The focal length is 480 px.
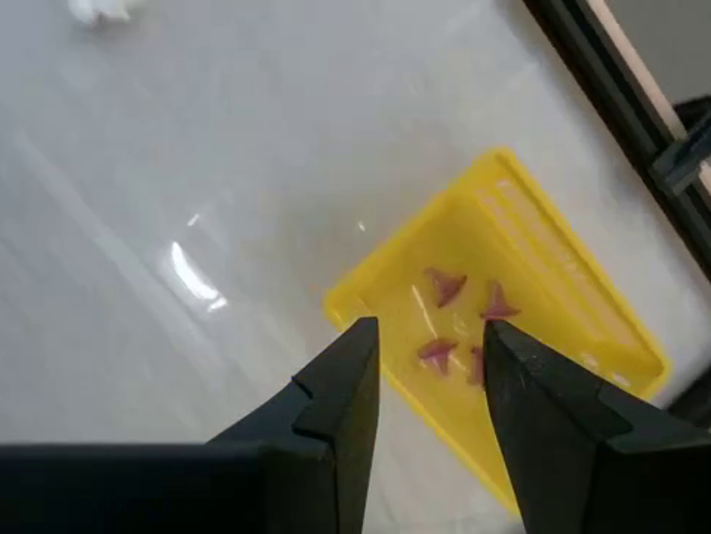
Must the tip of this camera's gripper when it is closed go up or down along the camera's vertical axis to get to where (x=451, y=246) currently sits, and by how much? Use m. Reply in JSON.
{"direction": "up", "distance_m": 0.030}

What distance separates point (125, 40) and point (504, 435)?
0.846 ft

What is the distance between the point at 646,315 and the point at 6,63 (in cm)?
37.8

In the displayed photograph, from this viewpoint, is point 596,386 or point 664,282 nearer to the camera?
point 596,386

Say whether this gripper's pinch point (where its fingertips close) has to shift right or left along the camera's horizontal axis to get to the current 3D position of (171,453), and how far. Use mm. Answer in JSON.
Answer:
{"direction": "left", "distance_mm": 33}

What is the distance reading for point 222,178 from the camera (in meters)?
0.26

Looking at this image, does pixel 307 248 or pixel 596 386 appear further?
pixel 307 248

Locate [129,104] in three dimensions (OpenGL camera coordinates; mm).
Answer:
(-113, 82, -252)

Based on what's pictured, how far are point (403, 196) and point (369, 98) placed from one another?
2.20 inches

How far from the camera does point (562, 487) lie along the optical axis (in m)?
0.07

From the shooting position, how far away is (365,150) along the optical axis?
265 mm

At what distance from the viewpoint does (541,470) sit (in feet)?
0.25

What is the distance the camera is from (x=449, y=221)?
10.59 inches

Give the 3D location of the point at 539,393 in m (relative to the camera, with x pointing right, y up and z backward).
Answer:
(0.029, -0.020, -0.074)

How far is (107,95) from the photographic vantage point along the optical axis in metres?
0.25

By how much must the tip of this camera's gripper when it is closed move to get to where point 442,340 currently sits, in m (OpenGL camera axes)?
(0.030, -0.024, -0.167)

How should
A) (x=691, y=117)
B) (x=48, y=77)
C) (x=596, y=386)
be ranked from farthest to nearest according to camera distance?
1. (x=691, y=117)
2. (x=48, y=77)
3. (x=596, y=386)

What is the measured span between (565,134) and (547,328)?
116mm

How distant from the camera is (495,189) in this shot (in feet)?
0.80

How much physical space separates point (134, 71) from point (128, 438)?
0.19 meters

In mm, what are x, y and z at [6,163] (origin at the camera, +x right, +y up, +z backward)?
(-170, 50, -249)

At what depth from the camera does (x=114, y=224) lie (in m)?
0.26

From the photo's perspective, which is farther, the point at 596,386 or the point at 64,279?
the point at 64,279

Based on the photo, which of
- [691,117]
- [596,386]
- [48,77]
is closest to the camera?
[596,386]

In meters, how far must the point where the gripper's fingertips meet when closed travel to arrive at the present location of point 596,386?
0.04

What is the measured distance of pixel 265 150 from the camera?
0.853 ft

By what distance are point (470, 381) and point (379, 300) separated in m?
0.07
